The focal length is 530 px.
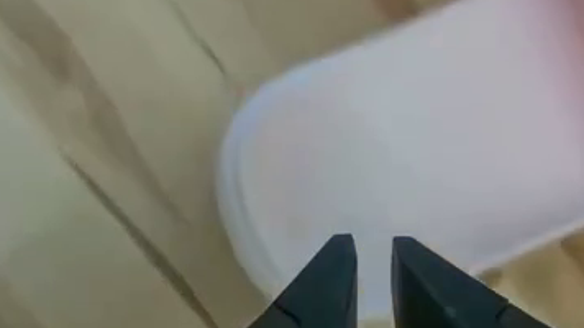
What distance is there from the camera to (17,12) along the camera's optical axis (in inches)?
6.91

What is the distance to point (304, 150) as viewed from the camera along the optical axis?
0.548ft

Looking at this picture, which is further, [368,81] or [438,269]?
[368,81]

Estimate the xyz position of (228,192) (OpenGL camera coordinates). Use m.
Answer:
(-0.019, -0.009, -0.171)

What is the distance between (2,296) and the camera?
15.6cm

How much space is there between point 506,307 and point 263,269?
10.3 cm

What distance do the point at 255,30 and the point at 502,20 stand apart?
87 mm

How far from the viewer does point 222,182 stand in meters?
0.174

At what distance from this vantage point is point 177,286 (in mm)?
167

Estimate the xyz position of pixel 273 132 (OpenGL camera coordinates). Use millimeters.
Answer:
(-5, 10, -168)

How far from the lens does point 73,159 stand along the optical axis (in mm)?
169

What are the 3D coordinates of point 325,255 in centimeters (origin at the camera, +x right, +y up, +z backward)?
(0.6, -1.6, -9.5)

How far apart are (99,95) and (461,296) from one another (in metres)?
0.137

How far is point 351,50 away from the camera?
0.590ft

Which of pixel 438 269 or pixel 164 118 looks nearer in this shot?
pixel 438 269

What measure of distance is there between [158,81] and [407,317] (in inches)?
4.73

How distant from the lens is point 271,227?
0.541ft

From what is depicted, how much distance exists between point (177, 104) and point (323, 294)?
0.382ft

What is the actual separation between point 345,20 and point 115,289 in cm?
12.1

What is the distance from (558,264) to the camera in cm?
19.4
